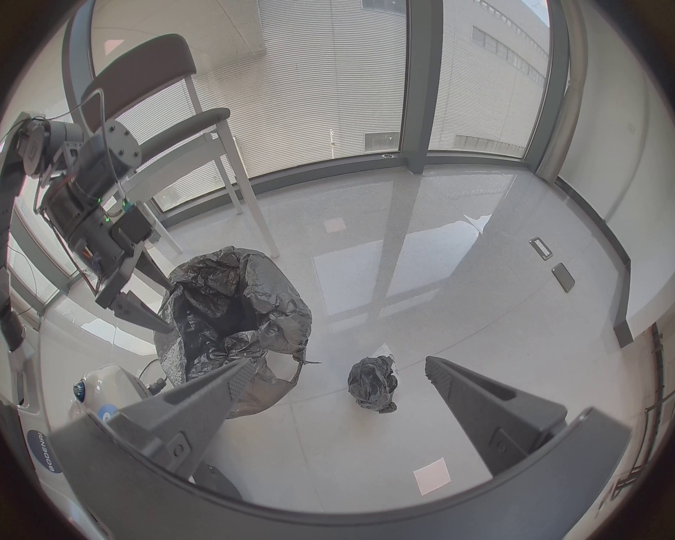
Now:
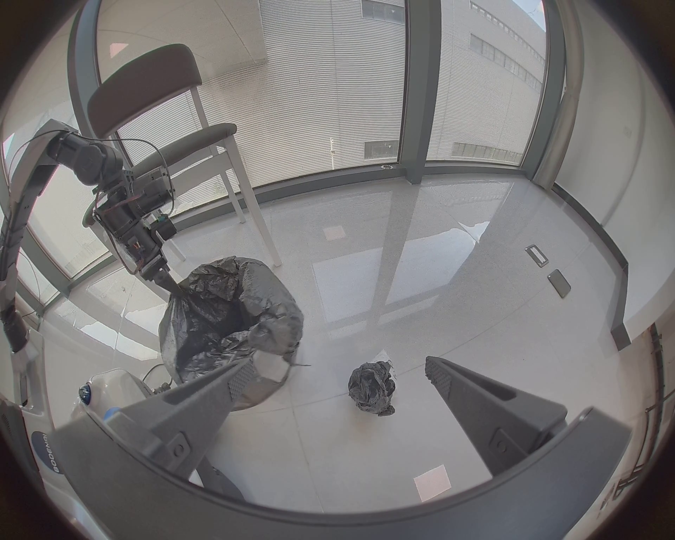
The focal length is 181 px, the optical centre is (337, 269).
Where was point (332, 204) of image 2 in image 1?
[332, 194]
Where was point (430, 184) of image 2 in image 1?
[432, 174]
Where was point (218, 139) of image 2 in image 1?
[210, 123]
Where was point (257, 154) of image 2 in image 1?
[254, 144]
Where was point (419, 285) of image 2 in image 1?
[421, 277]
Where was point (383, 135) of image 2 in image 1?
[384, 126]
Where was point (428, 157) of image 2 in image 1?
[430, 147]
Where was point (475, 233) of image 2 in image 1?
[478, 225]
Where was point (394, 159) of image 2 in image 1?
[396, 150]
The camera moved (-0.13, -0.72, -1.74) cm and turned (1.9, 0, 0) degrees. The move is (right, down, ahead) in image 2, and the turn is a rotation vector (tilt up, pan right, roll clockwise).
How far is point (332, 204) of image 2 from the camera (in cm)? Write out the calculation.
In image 1: (332, 194)
Lens distortion: small
Without the rotation = (332, 194) rotated by (-1.9, 0, 0) degrees = (332, 201)
Disparity in y = 201 - 204 = -3 px, too small to triangulate
Estimated depth ≈ 83.4 cm
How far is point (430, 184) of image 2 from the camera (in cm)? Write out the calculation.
In image 1: (432, 174)
Lens distortion: too large to triangulate
Estimated depth ≈ 93.7 cm
